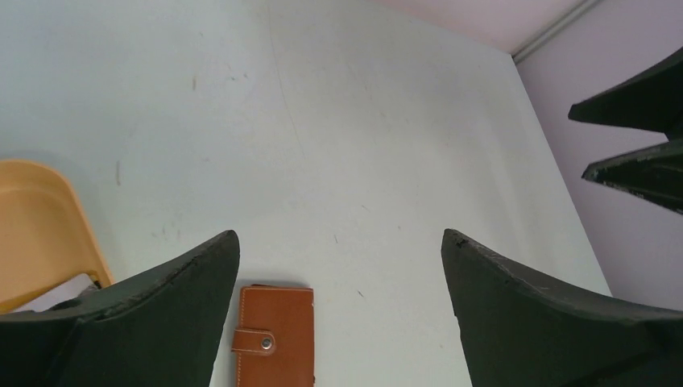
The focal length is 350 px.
> Which object, the spot at (638, 245) or the spot at (165, 118), has more distance to the camera?
the spot at (638, 245)
> Which object, the spot at (503, 356) or the spot at (10, 147), has more distance to the camera?
the spot at (10, 147)
> Which object, the spot at (345, 245) or the spot at (557, 198), has more distance to the camera?
the spot at (557, 198)
> How far into the scene is the spot at (441, 368), counting from the camera? (Unit: inches)
17.0 inches
